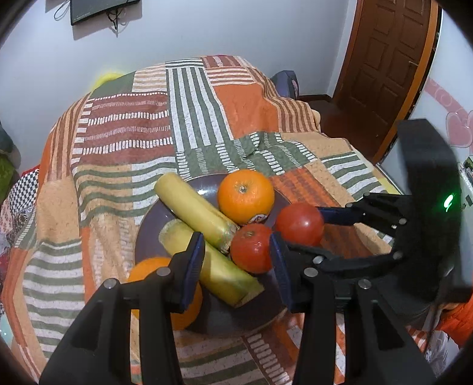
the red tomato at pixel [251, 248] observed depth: 15.5 centimeters.
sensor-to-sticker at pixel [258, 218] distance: 19.0 centimeters.
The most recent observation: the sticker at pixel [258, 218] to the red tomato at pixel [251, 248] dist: 4.2 centimeters.
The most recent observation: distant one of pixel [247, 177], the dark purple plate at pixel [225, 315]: Pixel [247, 177].
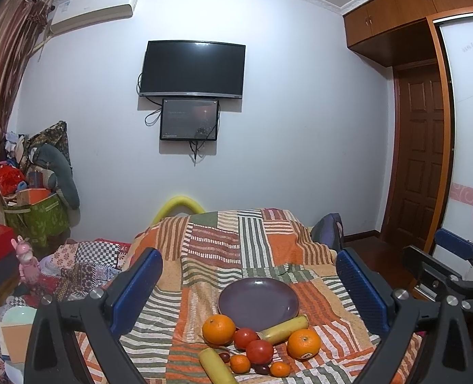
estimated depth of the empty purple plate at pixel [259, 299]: 47.1 centimeters.
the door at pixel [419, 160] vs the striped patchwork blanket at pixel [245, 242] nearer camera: The striped patchwork blanket.
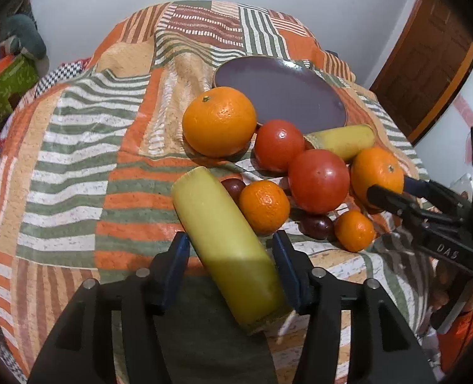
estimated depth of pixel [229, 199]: 11.9 centimeters.
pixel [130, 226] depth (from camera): 11.7 centimeters.
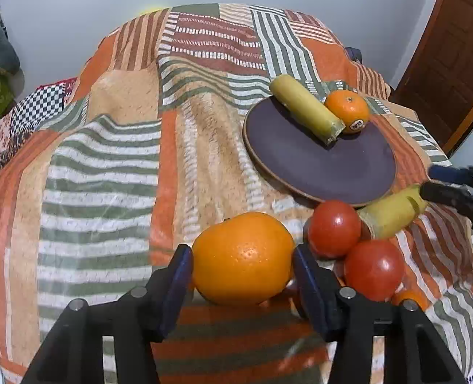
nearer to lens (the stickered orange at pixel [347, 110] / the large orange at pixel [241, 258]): The large orange.
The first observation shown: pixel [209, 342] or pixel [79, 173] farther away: Pixel [79, 173].
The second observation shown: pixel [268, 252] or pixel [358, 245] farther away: Pixel [358, 245].
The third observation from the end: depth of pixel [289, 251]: 67.9 centimeters.
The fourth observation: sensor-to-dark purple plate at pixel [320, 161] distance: 23.5 centimeters.
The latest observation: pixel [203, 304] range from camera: 14.0 centimeters.
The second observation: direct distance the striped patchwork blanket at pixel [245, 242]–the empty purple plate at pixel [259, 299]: 28.3 centimeters.
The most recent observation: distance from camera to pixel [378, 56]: 137.8 centimeters.
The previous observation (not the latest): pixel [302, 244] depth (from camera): 12.7 centimeters.
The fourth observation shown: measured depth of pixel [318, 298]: 7.2 centimeters.
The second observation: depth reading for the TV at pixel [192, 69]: 124.5 centimeters.
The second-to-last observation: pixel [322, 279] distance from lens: 7.0 centimeters.
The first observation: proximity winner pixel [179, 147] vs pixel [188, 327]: Pixel [188, 327].
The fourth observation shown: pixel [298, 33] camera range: 44.0 centimeters.
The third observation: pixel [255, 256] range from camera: 10.0 centimeters.
